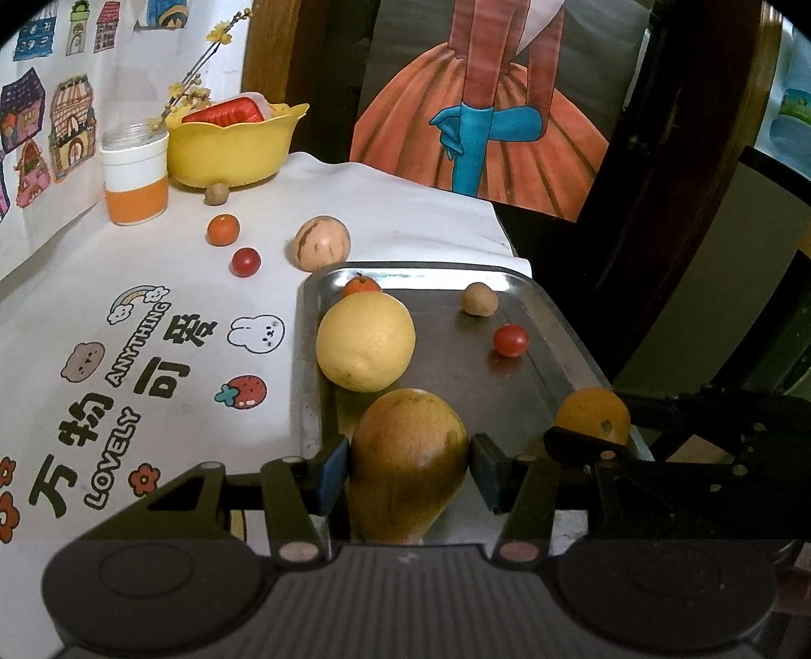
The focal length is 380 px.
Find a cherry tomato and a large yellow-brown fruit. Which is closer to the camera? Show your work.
Cherry tomato: at (510, 339), depth ≈ 25.7 cm
Large yellow-brown fruit: at (407, 455), depth ≈ 13.5 cm
Compare the depths: 13.5 < 25.7
Answer: large yellow-brown fruit
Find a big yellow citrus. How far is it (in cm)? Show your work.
Pixel: (365, 341)
Edges: (335, 383), (396, 298)
Size in the image = sqrt((396 - 335)^2 + (383 - 298)^2) = 105 px
True size ≈ 5.9 cm
Depth = focal length * true size / size in the image = 380 * 5.9 / 105 = 21.4 cm
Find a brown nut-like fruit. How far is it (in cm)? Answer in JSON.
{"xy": [216, 194], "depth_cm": 36.5}
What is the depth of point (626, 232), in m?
0.850
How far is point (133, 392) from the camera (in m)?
0.182
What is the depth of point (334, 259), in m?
0.300
